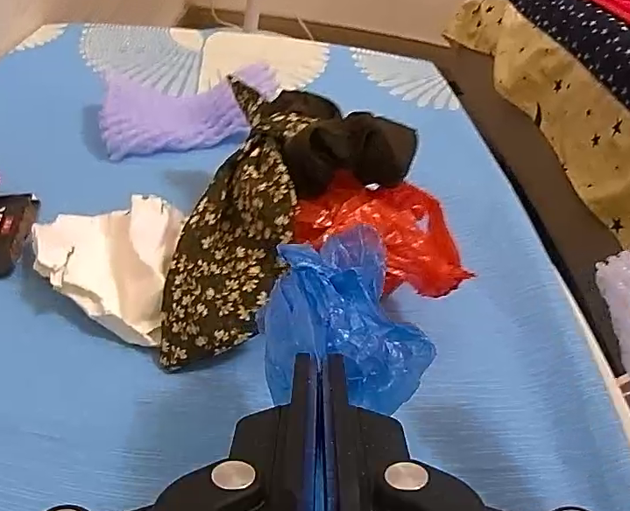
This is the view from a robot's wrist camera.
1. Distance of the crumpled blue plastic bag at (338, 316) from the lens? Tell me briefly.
Somewhere near 0.145 m.
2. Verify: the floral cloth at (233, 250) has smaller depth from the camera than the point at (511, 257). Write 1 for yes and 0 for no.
1
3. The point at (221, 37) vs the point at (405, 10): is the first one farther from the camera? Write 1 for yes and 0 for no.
0
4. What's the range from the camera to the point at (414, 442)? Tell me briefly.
Close to 0.225 m.
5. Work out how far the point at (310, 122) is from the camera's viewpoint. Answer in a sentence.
I'd say 0.250 m.
